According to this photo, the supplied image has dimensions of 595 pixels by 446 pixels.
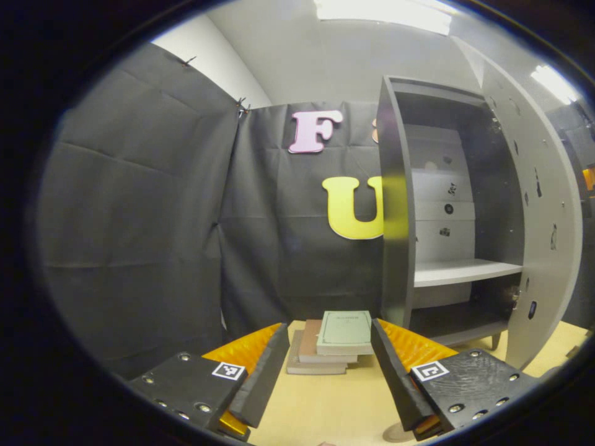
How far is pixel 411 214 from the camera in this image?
1.255 feet

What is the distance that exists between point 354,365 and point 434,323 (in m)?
0.306

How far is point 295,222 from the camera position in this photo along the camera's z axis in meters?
0.919

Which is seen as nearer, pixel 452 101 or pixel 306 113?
pixel 452 101

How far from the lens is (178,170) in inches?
28.81

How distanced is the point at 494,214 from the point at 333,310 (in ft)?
2.726

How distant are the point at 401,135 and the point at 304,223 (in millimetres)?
611

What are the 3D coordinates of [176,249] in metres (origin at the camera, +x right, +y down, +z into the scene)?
(-0.492, 0.115, 0.691)

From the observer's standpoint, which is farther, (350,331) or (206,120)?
(206,120)

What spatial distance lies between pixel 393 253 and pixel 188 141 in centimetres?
101.7

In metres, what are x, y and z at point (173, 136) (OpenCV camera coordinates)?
(-0.578, -0.431, 0.683)

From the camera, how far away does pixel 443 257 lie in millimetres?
609

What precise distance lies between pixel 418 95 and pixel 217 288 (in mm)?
1209

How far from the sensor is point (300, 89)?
7.091 ft

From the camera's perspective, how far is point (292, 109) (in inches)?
43.20

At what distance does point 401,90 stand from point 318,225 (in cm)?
71.6

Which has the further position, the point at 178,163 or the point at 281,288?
the point at 281,288

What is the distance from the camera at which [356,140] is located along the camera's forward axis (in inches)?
38.39

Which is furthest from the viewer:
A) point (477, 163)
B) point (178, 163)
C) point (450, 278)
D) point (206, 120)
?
point (206, 120)

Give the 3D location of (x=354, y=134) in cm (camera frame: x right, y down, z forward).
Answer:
(30.5, -57.6, 98.6)

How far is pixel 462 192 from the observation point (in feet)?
1.985

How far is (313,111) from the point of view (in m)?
1.075

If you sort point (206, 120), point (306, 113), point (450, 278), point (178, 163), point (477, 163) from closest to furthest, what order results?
point (450, 278), point (477, 163), point (178, 163), point (206, 120), point (306, 113)
